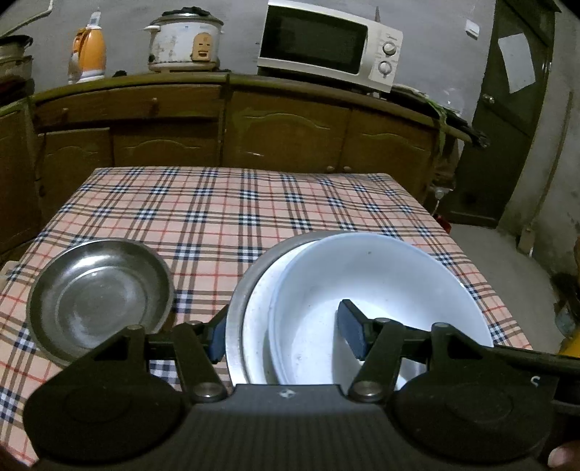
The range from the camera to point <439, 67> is 103 centimeters.
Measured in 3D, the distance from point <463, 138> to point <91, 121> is 131 centimeters.
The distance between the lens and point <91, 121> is 62 centimeters.
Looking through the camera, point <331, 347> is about 13 centimeters away.
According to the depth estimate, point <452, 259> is 50 centimeters from the camera.
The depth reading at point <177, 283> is 34 centimeters.
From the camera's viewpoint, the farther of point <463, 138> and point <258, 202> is point <463, 138>.
